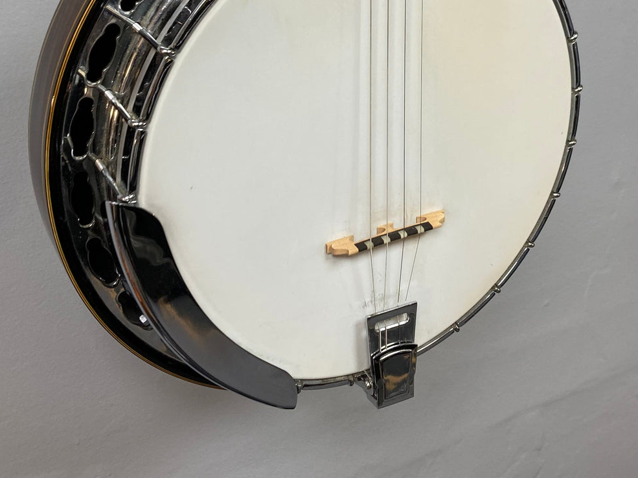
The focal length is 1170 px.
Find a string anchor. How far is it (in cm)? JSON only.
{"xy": [391, 356], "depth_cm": 75.3}
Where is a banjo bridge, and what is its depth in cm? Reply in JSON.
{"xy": [386, 236], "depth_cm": 73.5}
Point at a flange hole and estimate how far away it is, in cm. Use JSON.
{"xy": [102, 53], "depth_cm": 67.7}
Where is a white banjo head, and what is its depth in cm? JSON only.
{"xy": [335, 109], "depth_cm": 69.9}
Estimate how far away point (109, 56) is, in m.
0.675
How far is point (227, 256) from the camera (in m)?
0.687
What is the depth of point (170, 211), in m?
0.657
